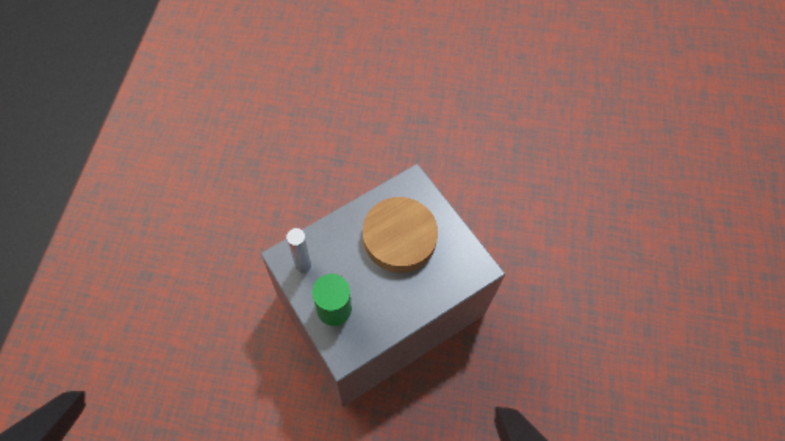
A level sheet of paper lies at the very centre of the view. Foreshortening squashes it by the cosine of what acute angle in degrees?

25°

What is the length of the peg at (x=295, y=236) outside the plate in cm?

3.2 cm

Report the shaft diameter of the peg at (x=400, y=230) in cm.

3.3 cm

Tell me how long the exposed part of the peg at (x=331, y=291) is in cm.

2.2 cm

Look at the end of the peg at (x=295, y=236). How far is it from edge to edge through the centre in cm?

0.7 cm

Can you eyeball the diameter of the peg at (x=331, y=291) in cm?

1.5 cm

